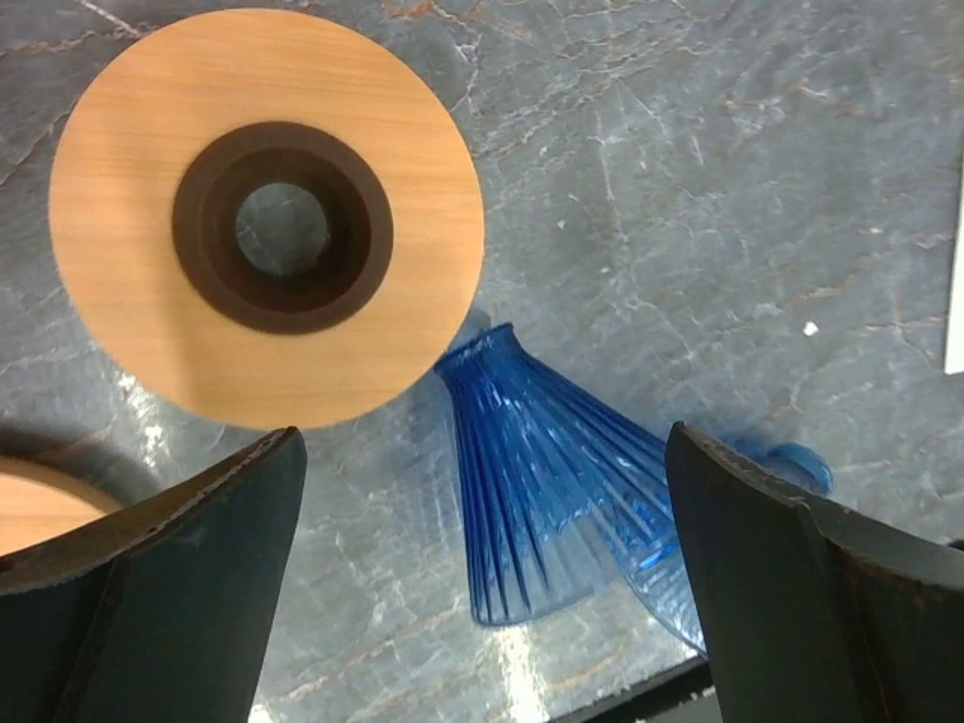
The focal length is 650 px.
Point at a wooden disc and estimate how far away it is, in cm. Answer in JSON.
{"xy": [255, 97], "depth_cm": 17.8}
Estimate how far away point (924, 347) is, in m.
0.33
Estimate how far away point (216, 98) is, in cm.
17.5
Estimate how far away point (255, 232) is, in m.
0.21
